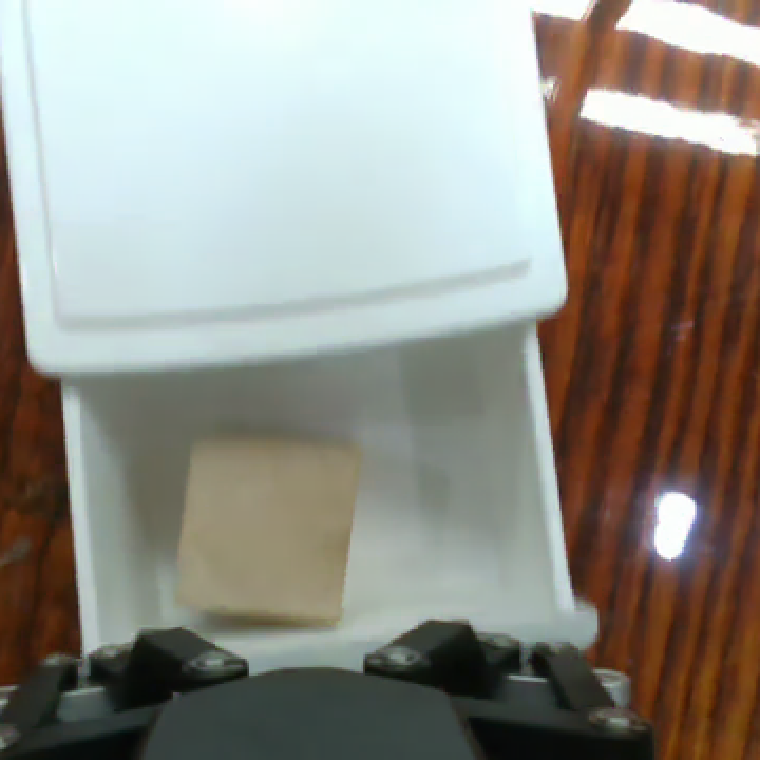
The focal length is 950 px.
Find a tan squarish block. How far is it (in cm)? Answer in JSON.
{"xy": [271, 488], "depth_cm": 31.7}
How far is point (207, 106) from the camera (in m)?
0.29
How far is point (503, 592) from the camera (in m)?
0.35
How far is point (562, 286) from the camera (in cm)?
28.5
